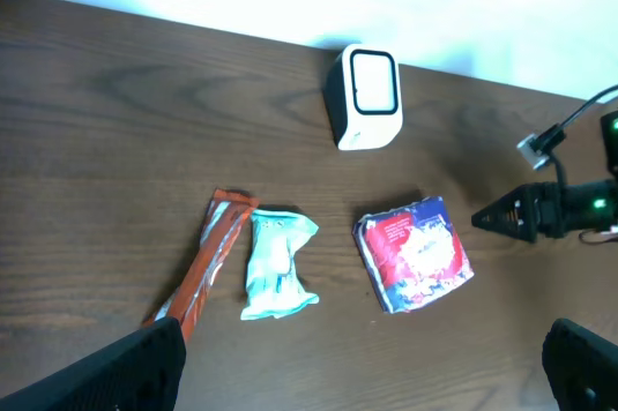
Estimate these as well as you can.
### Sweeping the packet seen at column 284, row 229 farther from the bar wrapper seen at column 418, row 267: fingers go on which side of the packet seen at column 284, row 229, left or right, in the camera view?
right

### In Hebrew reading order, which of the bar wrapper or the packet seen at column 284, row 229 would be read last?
the packet

